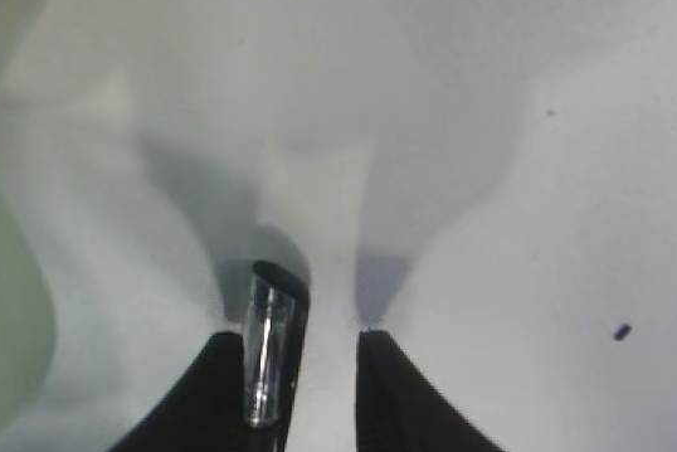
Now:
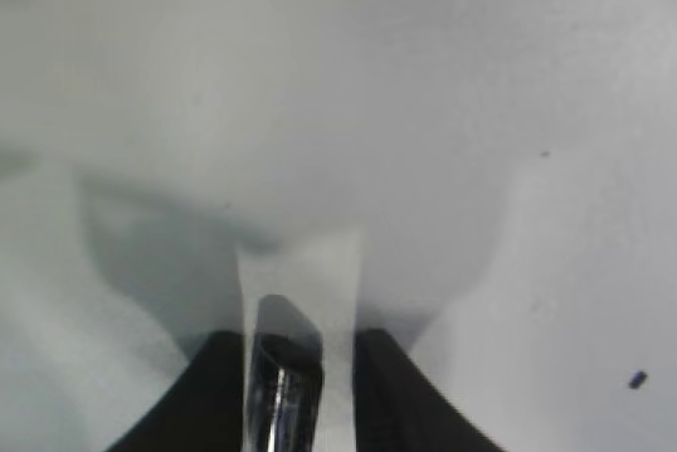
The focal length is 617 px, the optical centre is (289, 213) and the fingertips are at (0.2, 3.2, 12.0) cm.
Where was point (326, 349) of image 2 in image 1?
[316, 280]
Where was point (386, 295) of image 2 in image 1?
[379, 234]
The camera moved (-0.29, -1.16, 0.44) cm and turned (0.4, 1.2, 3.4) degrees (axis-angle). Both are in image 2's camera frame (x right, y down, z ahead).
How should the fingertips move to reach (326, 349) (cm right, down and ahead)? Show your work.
In image 1: (316, 280)
Lens distortion: small
Without the rotation = (316, 280) rotated by (-0.4, -1.2, -3.4) degrees = (307, 283)
Parallax in y = 283 - 349 = -66 px
Pixels from centre = 283 - 213 = 70 px
Depth = (focal length × move down - pixels from centre × move ahead) / parallax = (617 × (-1.16) - 70 × 0.44) / (-66) = (-715.72 - 30.8) / (-66) = -746.52 / (-66) = 11.3 cm
Right of the camera = (x - centre x) × depth / focal length = (326 - 289) × 11.3 / 617 = 0.7 cm
Down from the camera = (y - centre y) × depth / focal length = (349 - 213) × 11.3 / 617 = 2.5 cm
From the fingertips = (right, down, depth) - fingertips = (0.7, 2.5, 11.3) - (0.2, 3.2, 12.0) = (0.5, -0.7, -0.7) cm
Between the fingers? yes
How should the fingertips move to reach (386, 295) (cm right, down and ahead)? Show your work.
In image 1: (379, 234)
Lens distortion: small
Without the rotation = (379, 234) rotated by (-0.4, -1.2, -3.4) degrees = (367, 233)
Parallax in y = 233 - 295 = -62 px
Pixels from centre = 233 - 213 = 20 px
Depth = (focal length × move down - pixels from centre × move ahead) / parallax = (617 × (-1.16) - 20 × 0.44) / (-62) = (-715.72 - 8.8) / (-62) = -724.52 / (-62) = 11.7 cm
Right of the camera = (x - centre x) × depth / focal length = (386 - 289) × 11.7 / 617 = 1.8 cm
Down from the camera = (y - centre y) × depth / focal length = (295 - 213) × 11.7 / 617 = 1.6 cm
From the fingertips = (right, down, depth) - fingertips = (1.8, 1.6, 11.7) - (0.2, 3.2, 12.0) = (1.6, -1.6, -0.3) cm
Between the fingers? maybe
